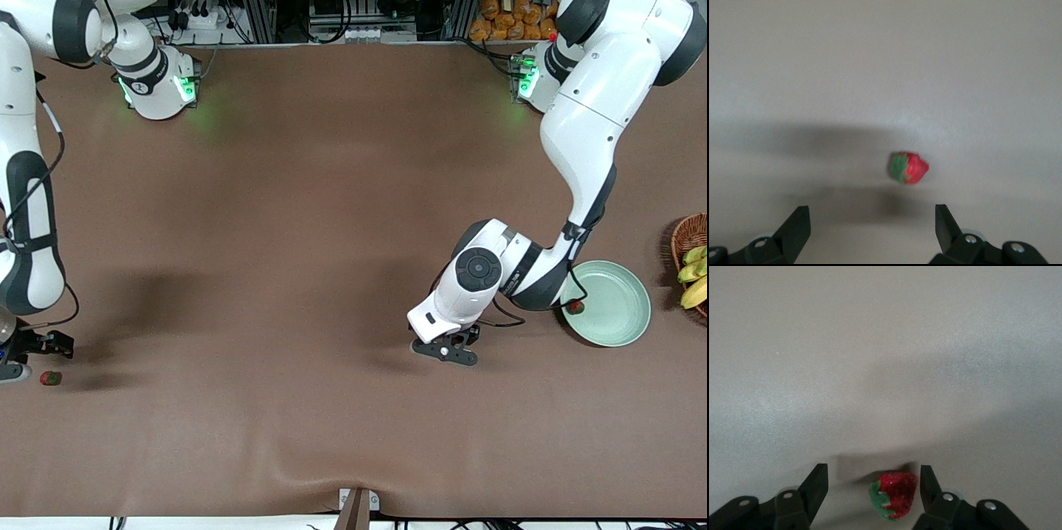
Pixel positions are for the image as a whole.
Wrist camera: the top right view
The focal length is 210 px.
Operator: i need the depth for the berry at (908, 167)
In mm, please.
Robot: 185 millimetres
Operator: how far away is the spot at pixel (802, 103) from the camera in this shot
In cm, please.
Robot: 21.2 centimetres
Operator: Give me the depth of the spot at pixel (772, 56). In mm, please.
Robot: 212 millimetres
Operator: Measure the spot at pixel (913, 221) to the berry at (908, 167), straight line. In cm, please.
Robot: 6.5 centimetres
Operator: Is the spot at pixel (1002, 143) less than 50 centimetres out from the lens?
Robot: Yes
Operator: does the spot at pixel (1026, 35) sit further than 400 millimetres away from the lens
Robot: No
